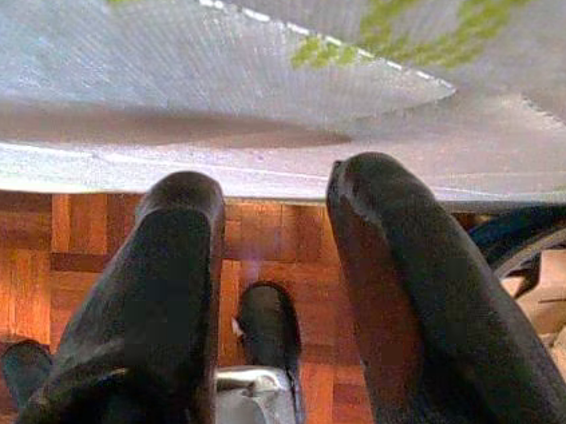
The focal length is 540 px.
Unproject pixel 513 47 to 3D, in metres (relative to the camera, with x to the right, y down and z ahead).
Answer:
(0.029, -0.021, 0.070)

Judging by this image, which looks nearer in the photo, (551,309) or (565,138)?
(565,138)

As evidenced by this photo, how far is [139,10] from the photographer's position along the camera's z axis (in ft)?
0.211

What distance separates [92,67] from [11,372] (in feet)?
2.394

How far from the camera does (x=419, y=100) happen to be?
87 millimetres

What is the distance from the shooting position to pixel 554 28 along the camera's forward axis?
0.210 feet

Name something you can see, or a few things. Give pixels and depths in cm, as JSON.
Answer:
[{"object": "black bin", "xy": [542, 234], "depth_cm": 39.6}]

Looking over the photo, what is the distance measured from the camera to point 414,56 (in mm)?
74

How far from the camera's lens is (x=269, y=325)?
26.25 inches

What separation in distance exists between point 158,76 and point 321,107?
0.027m

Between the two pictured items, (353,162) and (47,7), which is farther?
(353,162)

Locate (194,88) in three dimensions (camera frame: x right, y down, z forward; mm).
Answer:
(-15, -20, 90)

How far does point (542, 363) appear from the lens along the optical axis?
0.211 ft

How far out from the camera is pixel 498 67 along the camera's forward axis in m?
0.076

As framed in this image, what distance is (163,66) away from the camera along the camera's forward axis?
0.081m

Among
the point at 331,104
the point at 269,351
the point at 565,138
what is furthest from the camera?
the point at 269,351

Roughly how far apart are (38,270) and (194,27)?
72.5 cm

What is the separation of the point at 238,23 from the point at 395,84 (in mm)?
28
